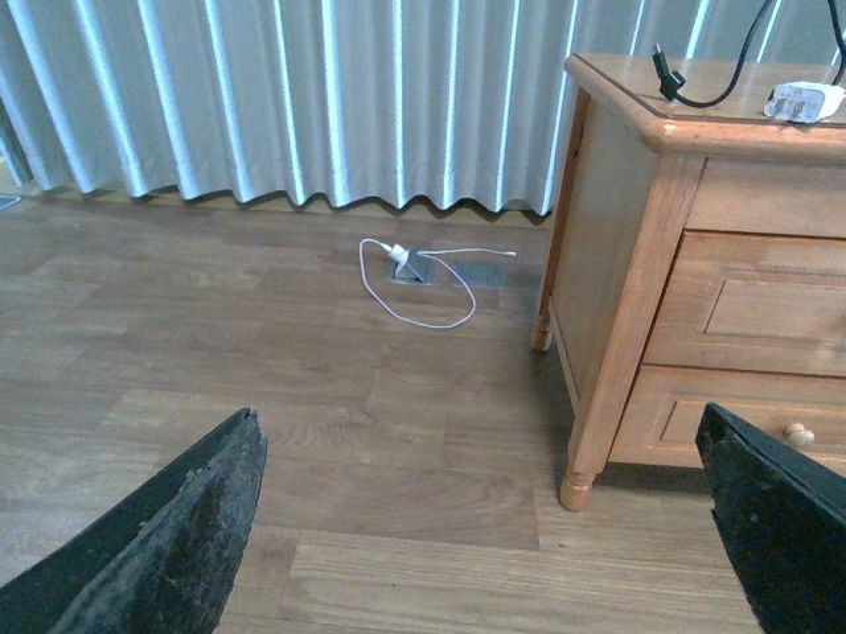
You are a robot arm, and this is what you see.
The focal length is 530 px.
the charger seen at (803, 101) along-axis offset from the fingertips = 338 millimetres
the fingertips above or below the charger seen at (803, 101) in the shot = below
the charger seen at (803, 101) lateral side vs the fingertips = right
